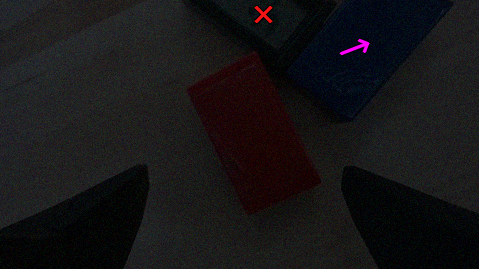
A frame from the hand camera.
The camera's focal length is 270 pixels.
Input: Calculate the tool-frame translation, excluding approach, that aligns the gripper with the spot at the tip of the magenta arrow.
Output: 1.9 in right and 2.1 in up.
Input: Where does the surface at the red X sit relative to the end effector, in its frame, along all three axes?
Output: 0.3 in right, 2.5 in up and 1.1 in forward.
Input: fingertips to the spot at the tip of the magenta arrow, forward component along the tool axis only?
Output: Approx. 0.6 in.
